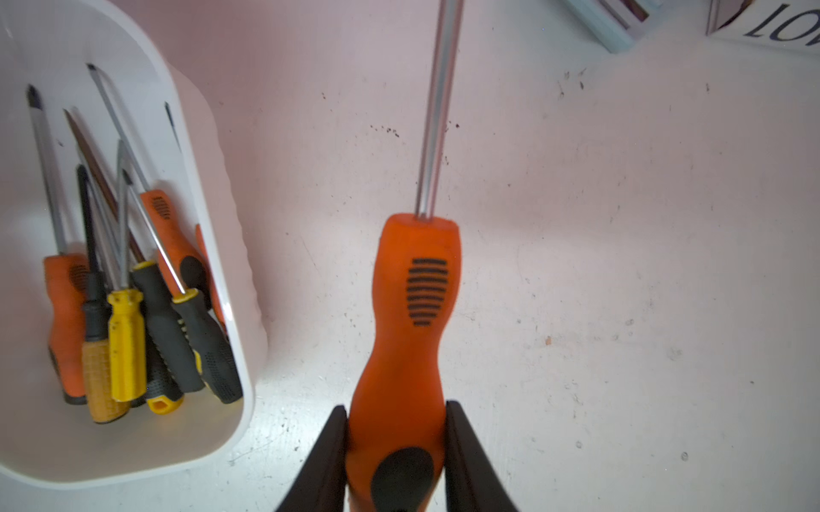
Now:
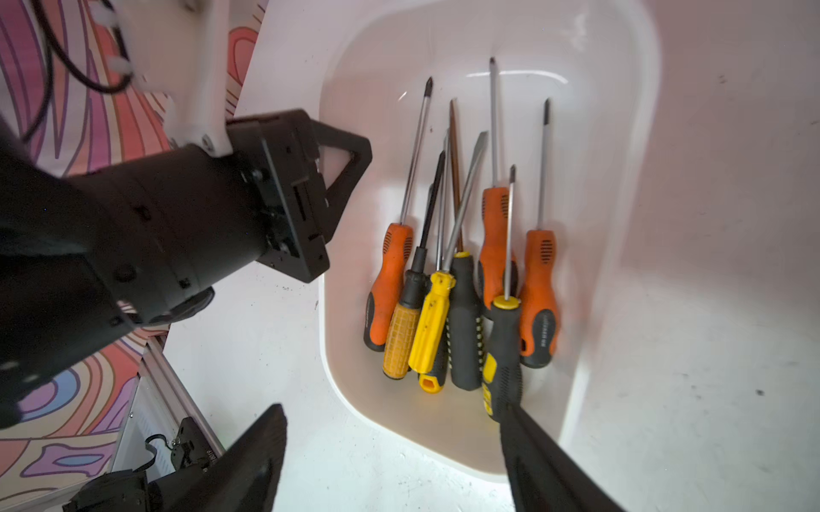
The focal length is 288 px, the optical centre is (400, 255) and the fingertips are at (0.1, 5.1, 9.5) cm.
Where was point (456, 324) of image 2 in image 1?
[159, 335]
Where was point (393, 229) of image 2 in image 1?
[48, 264]
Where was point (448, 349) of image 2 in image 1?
[164, 362]
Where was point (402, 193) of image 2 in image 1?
[50, 220]
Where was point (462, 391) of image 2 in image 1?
[194, 393]
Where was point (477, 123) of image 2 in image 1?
[109, 131]
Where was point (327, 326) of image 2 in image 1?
out of view
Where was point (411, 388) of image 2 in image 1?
[141, 419]
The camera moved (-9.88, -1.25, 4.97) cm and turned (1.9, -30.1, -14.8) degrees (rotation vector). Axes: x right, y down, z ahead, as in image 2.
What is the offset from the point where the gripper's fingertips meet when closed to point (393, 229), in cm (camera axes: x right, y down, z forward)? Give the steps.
Match in image 1: (48, 264)
Lens distortion: small
Without the rotation = (48, 264) rotated by (-1.9, 30.1, 14.8) degrees = (296, 224)
Parallax in x = 296 - 393 = -97 px
Pixels from centre = 296 - 400 = -104 px
Depth = (focal length * move right - pixels from centre * move ahead) / parallax = (288 * (-9.88) - (-104) * 4.97) / (-97) = (-2845.44 - (-516.88)) / (-97) = -2328.56 / (-97) = 24.0 cm
Right of the camera: about -0.5 cm
Down from the camera: about -2.0 cm
From the fingertips = (right, down, depth) - fingertips = (-0.5, -2.0, 24.0) - (0.1, 5.1, 9.5) = (-0.6, -7.1, 14.5) cm
Is that point where the fingertips would close? no
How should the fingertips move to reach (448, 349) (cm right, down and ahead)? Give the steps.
Match in image 1: (164, 362)
Lens distortion: small
Without the rotation = (164, 362) rotated by (-1.9, 30.1, 14.8) degrees = (336, 314)
Parallax in x = 336 - 448 = -112 px
Pixels from centre = 336 - 400 = -64 px
Depth = (focal length * move right - pixels from centre * move ahead) / parallax = (288 * (-9.88) - (-64) * 4.97) / (-112) = (-2845.44 - (-318.08)) / (-112) = -2527.36 / (-112) = 22.6 cm
Right of the camera: about 3.8 cm
Down from the camera: about 6.9 cm
From the fingertips = (right, down, depth) - fingertips = (3.8, 6.9, 22.6) - (0.1, 5.1, 9.5) = (3.7, 1.8, 13.1) cm
Is that point where the fingertips would close? no
